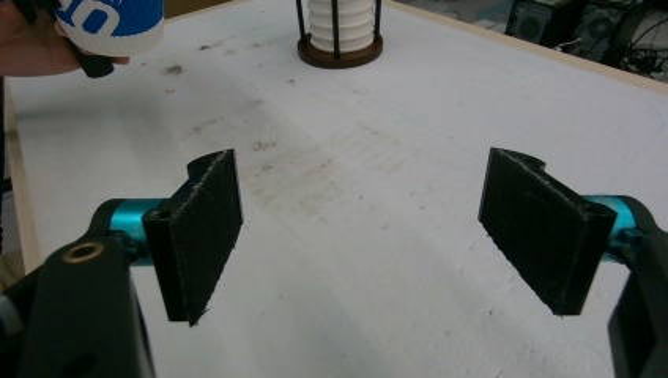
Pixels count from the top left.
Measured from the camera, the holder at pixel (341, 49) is 0.40 m away.
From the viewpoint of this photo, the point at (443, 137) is 0.30 m away.
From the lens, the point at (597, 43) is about 1.40 m away.
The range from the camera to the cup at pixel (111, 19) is 0.20 m.
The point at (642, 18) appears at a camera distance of 1.43 m.
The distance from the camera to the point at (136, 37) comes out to 0.21 m.
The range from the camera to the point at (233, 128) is 0.32 m.
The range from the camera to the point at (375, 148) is 0.29 m.
